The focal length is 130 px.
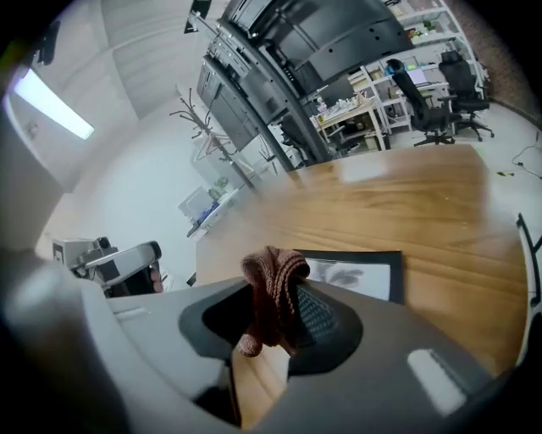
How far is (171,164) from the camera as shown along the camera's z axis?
5.329 ft

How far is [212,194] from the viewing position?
164.5 centimetres

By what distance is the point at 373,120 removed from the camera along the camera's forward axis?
43.23 inches

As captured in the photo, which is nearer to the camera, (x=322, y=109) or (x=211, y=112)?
(x=211, y=112)

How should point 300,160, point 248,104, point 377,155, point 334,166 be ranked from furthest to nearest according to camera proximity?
point 300,160 > point 248,104 > point 334,166 > point 377,155

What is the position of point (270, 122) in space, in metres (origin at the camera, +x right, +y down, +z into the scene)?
(-0.015, -0.495, 0.592)

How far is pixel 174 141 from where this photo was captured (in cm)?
159.7

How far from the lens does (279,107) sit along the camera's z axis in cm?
47.7

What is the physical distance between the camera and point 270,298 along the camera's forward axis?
0.086 meters

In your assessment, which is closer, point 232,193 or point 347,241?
point 347,241

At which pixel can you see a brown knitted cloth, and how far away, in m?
(271, 292), 0.087 m

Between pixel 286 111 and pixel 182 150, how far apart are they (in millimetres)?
2022

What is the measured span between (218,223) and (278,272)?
693 millimetres

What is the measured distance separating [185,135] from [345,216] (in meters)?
2.551

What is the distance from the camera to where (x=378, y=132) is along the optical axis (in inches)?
46.43

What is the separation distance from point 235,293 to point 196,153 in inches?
75.82

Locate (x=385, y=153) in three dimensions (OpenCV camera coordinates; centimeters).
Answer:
(29.8, -16.6, 25.4)

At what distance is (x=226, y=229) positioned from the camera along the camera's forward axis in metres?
0.539
